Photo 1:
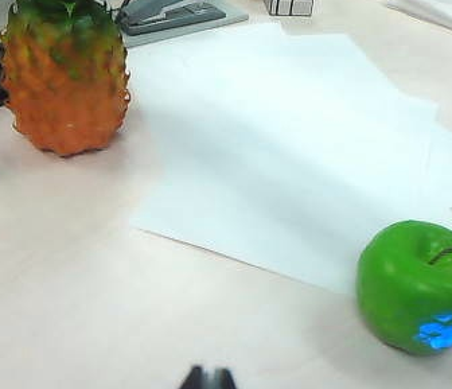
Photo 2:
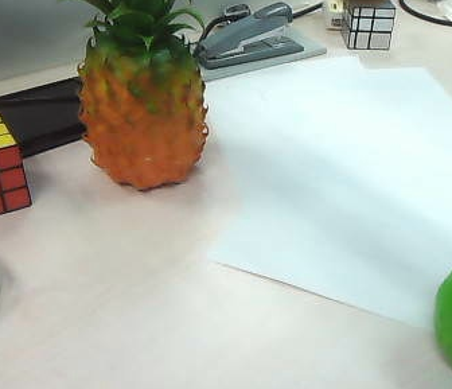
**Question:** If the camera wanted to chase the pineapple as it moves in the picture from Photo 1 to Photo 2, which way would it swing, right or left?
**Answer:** Right

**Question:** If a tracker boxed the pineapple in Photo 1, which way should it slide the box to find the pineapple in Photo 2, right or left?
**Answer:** Right

